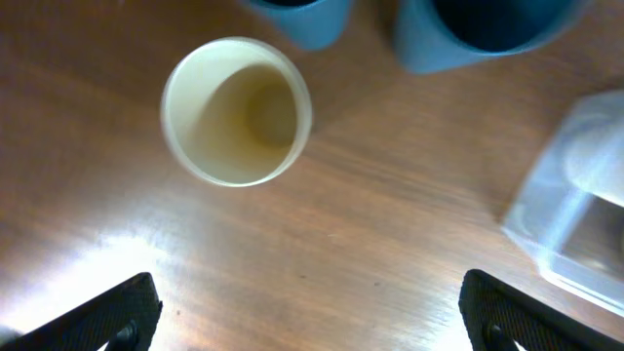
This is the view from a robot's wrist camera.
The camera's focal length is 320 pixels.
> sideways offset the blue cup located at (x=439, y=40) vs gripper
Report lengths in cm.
My estimate is 7.7 cm right.
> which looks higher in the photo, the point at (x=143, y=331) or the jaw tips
The jaw tips are higher in the photo.
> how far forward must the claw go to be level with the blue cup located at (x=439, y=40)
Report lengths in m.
0.137 m or so.
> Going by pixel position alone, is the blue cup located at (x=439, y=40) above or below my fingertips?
In the picture, the blue cup located at (x=439, y=40) is above the fingertips.
